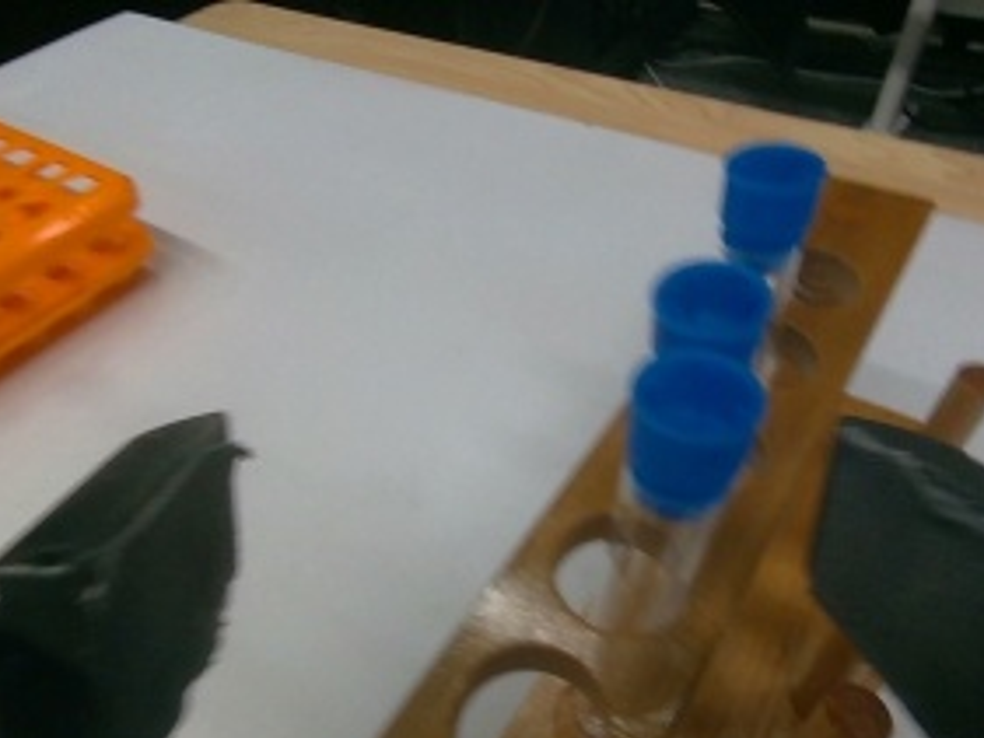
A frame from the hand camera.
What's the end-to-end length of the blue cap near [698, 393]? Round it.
2 centimetres
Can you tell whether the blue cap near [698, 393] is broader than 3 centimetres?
No
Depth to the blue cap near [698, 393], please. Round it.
10 centimetres
